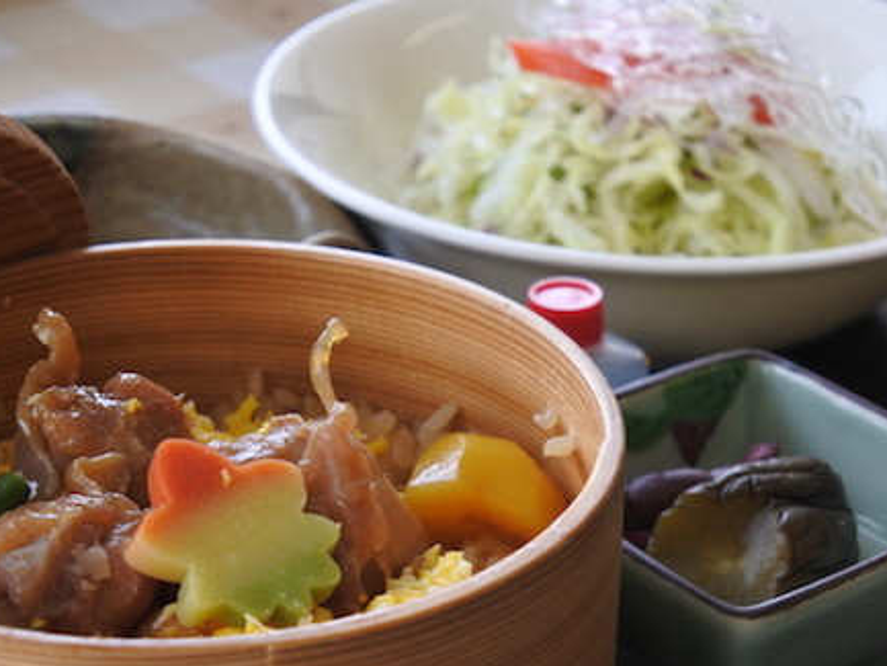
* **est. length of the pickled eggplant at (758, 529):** 49 millimeters.
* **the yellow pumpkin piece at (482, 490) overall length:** 34 millimeters.
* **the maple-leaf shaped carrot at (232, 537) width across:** 41 millimeters.
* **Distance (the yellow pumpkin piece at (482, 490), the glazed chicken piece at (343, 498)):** 42 millimeters.
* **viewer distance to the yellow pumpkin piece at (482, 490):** 548 millimeters.
